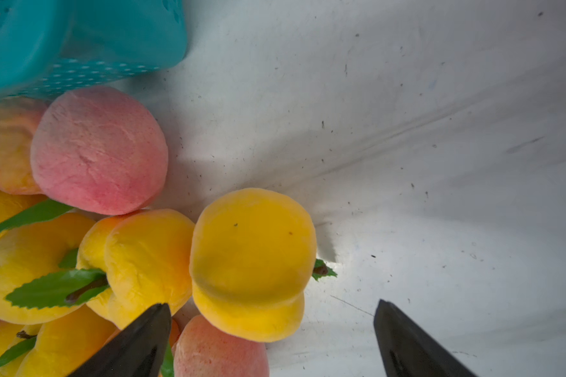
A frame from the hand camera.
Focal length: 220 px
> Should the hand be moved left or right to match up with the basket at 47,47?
The basket at 47,47 is positioned to the gripper's left.
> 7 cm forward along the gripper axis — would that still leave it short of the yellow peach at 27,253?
No
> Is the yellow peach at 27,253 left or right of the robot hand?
The yellow peach at 27,253 lies to the gripper's left.
